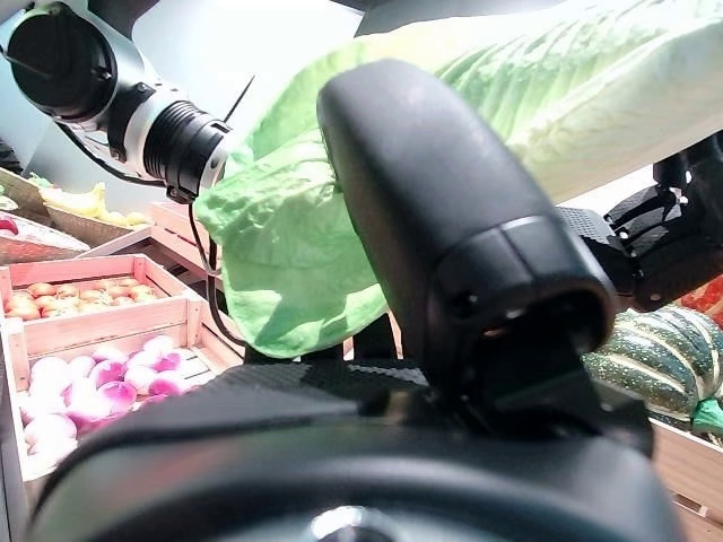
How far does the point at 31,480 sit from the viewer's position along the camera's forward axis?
0.354 meters

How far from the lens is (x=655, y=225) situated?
0.198 metres

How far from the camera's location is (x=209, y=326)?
2.854ft

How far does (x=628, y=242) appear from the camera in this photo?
0.202 meters

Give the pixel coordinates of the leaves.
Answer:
(295, 261)

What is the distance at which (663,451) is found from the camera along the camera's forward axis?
332mm
